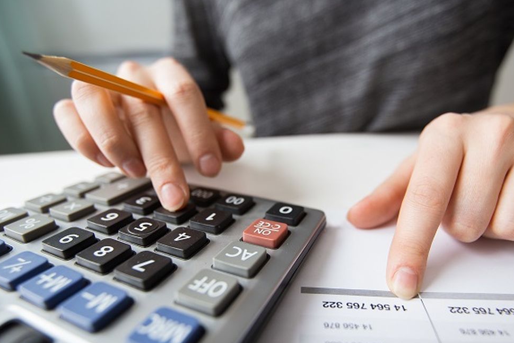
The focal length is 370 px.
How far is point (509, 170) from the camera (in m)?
0.201
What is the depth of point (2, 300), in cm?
15.7
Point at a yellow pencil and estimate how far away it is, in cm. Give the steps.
Position in the image: (118, 84)
Endpoints: (24, 53), (250, 126)
Apparent size = √((250 − 24)² + (126 − 53)²) = 237 px
Real size ≈ 13.5 cm
Distance from the camera = focal length × real size ÷ apparent size = 370 × 13.5 ÷ 237 = 21.1 cm
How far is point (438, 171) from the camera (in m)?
0.201
